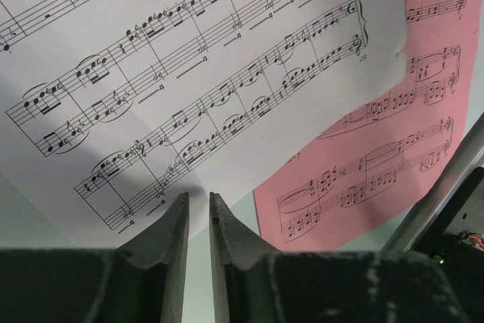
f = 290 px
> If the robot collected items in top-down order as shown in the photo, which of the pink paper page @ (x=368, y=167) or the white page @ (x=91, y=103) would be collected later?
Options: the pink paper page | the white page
the pink paper page
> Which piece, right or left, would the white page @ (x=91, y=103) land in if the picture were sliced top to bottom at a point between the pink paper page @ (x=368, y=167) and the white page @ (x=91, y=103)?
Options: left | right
left
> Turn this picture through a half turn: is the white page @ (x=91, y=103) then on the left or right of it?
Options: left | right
right
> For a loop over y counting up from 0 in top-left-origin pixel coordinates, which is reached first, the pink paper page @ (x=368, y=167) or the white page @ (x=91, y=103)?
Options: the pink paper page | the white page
the white page
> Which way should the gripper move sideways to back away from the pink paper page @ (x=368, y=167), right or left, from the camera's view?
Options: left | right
left
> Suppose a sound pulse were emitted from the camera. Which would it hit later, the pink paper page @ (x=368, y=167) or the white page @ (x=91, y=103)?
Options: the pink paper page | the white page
the pink paper page
